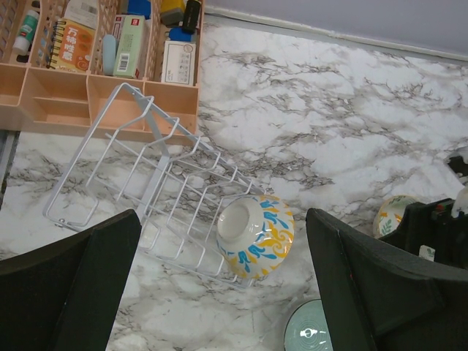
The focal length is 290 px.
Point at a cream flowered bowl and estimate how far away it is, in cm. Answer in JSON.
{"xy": [256, 226], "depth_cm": 35.1}
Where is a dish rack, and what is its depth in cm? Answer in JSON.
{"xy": [178, 188], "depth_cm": 48.3}
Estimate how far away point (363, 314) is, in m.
0.083
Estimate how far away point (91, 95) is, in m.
0.427
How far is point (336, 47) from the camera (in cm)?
63.3
